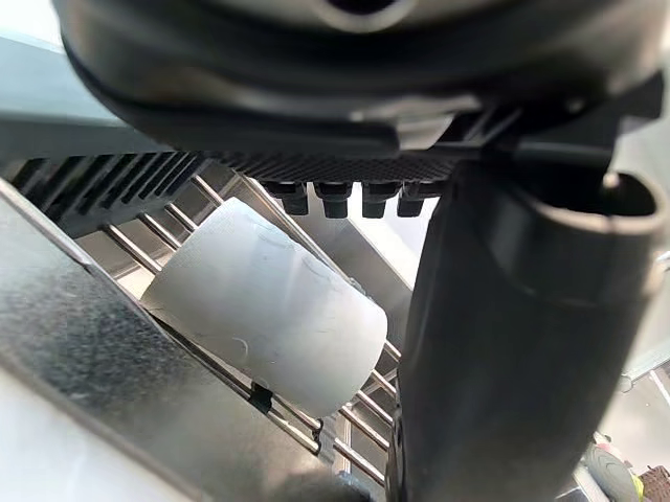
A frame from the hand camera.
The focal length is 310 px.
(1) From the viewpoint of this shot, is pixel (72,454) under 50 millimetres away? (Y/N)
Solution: N
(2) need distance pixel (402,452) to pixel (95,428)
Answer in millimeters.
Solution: The 3D distance between pixel (402,452) and pixel (95,428) comes to 76 millimetres.
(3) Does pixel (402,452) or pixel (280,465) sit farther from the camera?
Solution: Depth comparison of pixel (402,452) and pixel (280,465): the farther is pixel (280,465).
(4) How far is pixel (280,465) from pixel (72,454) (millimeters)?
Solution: A straight line from pixel (280,465) to pixel (72,454) would be 58 millimetres long.
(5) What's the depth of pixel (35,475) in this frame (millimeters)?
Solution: In this image, the depth of pixel (35,475) is roughly 64 millimetres.
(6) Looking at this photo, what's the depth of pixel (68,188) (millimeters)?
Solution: Measured from the camera, pixel (68,188) is 132 millimetres away.
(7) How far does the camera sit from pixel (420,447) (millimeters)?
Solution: The distance between the lens and pixel (420,447) is 67 millimetres.
